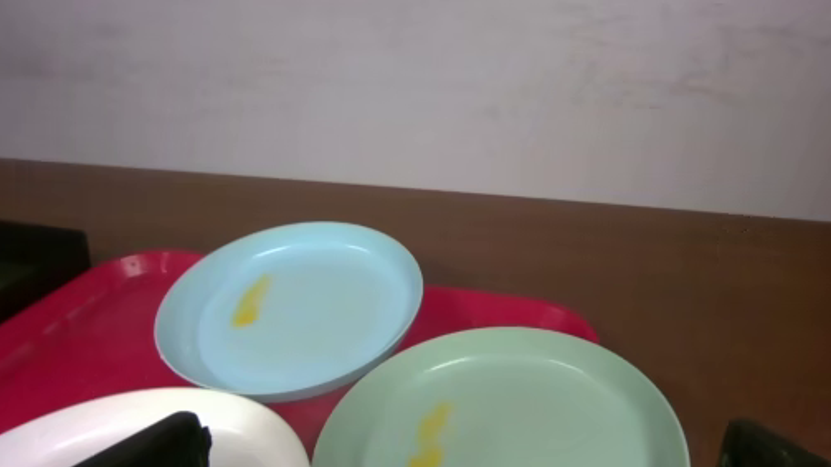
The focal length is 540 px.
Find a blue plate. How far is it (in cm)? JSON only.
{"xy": [286, 314], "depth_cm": 40.1}
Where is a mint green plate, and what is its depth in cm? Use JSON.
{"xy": [503, 439], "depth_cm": 29.8}
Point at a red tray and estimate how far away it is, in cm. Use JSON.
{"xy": [70, 353], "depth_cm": 37.4}
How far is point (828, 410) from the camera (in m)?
0.34
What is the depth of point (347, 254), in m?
0.45
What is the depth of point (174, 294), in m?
0.39
